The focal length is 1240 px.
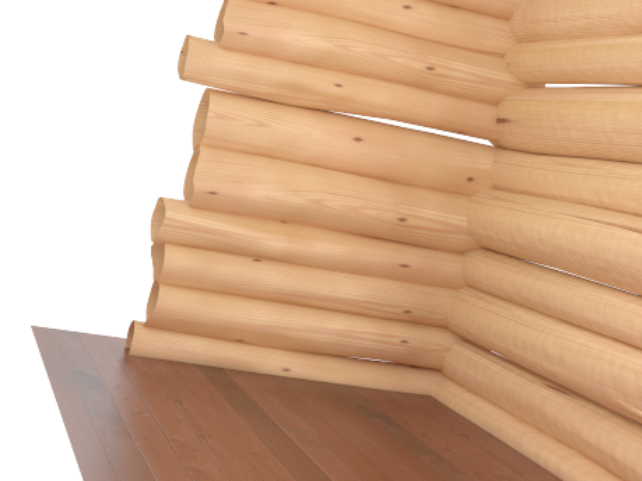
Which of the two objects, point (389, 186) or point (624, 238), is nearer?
point (624, 238)

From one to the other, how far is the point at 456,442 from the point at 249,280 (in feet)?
6.56

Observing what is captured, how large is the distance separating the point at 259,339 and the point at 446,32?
267 cm

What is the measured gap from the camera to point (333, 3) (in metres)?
8.95

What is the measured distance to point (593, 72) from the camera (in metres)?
8.16

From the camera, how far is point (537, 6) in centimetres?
894

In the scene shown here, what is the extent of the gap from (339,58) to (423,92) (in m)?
0.74

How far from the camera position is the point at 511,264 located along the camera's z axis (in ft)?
29.0

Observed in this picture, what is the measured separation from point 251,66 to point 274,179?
2.73 feet

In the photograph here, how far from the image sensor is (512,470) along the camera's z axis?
295 inches

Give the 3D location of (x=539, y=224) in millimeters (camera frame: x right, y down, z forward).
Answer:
(1445, -107, 8193)

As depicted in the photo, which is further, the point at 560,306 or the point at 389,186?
the point at 389,186

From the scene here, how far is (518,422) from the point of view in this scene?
8295mm

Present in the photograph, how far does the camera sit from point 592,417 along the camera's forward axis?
24.6ft

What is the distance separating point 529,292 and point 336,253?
1540 mm

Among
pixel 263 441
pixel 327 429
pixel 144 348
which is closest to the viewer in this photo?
pixel 263 441

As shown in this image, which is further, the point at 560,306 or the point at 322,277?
the point at 322,277

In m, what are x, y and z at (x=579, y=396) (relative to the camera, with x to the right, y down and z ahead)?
(1.63, 0.98, 7.84)

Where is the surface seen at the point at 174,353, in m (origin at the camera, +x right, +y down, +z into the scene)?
(-1.05, 0.80, 8.96)

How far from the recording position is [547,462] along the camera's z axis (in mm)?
7688

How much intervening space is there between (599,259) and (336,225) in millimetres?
2344

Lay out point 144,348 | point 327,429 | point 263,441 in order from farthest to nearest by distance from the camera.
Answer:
point 144,348 → point 327,429 → point 263,441

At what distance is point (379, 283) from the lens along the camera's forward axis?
9.36 m
